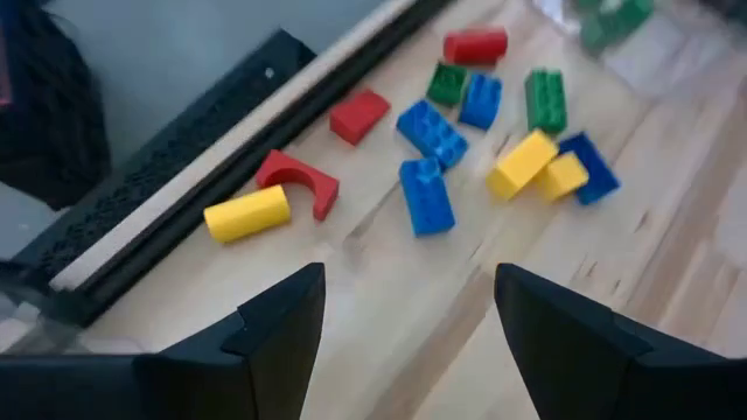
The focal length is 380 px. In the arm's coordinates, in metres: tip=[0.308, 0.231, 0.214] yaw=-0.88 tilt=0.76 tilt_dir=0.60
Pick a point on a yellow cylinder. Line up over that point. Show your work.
Yellow cylinder: pixel (246, 212)
Going straight down, the gripper lands at: (368, 340)
Error right in the picture: about -0.096 m
Error up in the picture: about 0.088 m
Picture right, in the arm's axes = (cos(yaw), sin(yaw)) = (cos(-0.88), sin(-0.88)) = (0.637, -0.771)
Picture up, in the arm's axes = (-sin(yaw), cos(yaw)) = (0.771, 0.637)
Move = error right * picture right + error up * picture up = -0.096 * (0.637, -0.771) + 0.088 * (0.771, 0.637) = (0.007, 0.130) m
New position = tip + move = (0.308, 0.231) + (0.007, 0.130) = (0.315, 0.361) m
Distance to move = sqrt(0.007^2 + 0.130^2) = 0.130 m
Lined up before moving (within 0.02 m)? 0.130 >= 0.02, so no
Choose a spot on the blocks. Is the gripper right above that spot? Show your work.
Blocks: pixel (434, 133)
Going straight down, the gripper lands at: (368, 340)
Error right in the picture: about 0.057 m
Error up in the picture: about 0.175 m
Picture right, in the arm's axes = (cos(yaw), sin(yaw)) = (cos(-0.88), sin(-0.88)) = (0.637, -0.771)
Picture up, in the arm's axes = (-sin(yaw), cos(yaw)) = (0.771, 0.637)
Move = error right * picture right + error up * picture up = 0.057 * (0.637, -0.771) + 0.175 * (0.771, 0.637) = (0.171, 0.068) m
New position = tip + move = (0.308, 0.231) + (0.171, 0.068) = (0.479, 0.299) m
Distance to move = sqrt(0.171^2 + 0.068^2) = 0.184 m
Lined up (within 0.02 m)? 0.184 >= 0.02, so no
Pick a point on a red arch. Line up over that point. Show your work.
Red arch: pixel (298, 180)
Going straight down, the gripper lands at: (368, 340)
Error right in the picture: about -0.062 m
Error up in the picture: about 0.126 m
Picture right, in the arm's axes = (cos(yaw), sin(yaw)) = (cos(-0.88), sin(-0.88)) = (0.637, -0.771)
Picture up, in the arm's axes = (-sin(yaw), cos(yaw)) = (0.771, 0.637)
Move = error right * picture right + error up * picture up = -0.062 * (0.637, -0.771) + 0.126 * (0.771, 0.637) = (0.058, 0.128) m
New position = tip + move = (0.308, 0.231) + (0.058, 0.128) = (0.366, 0.359) m
Distance to move = sqrt(0.058^2 + 0.128^2) = 0.141 m
Lined up before moving (within 0.02 m)? 0.141 >= 0.02, so no
